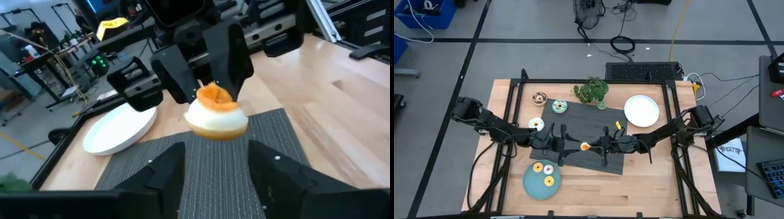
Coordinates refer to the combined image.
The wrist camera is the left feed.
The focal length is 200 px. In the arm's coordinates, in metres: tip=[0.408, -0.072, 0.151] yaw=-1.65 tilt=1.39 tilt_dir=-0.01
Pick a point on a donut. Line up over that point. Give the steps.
Donut: at (216, 118)
Where the gripper would land: (215, 146)
Gap right in the picture ~ 0.006 m
Gap up in the picture ~ 0.002 m
Picture right, in the arm's axes = (cos(yaw), sin(yaw)) = (cos(-1.65), sin(-1.65)) = (-0.079, -0.997)
Picture up, in the arm's axes = (-sin(yaw), cos(yaw)) = (0.997, -0.079)
Move = gap right * picture right + gap up * picture up = 0.006 * (-0.079, -0.997) + 0.002 * (0.997, -0.079) = (0.002, -0.006) m
Goal = tip + move = (0.408, -0.072) + (0.002, -0.006) = (0.410, -0.078) m
Length of the move = sqrt(0.002**2 + (-0.006)**2) = 0.006 m
Already lined up (within 0.02 m)? 0.006 < 0.02, so yes
